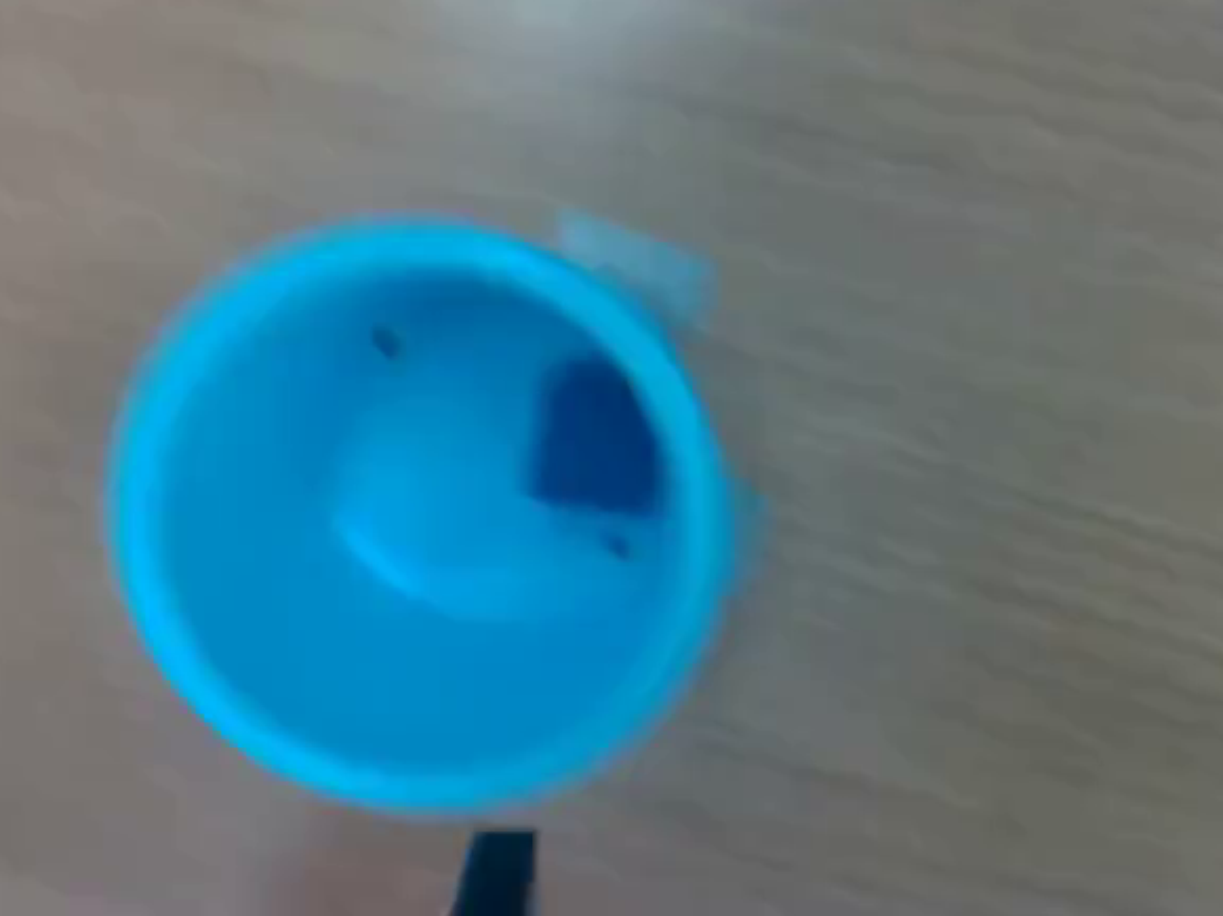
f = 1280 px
**Is the breadth of the blue bin at column 424, row 500 smaller than 0.066m?**
No.

**What's the camera's distance to the blue bin at column 424, row 500? Answer in metres.**
0.280

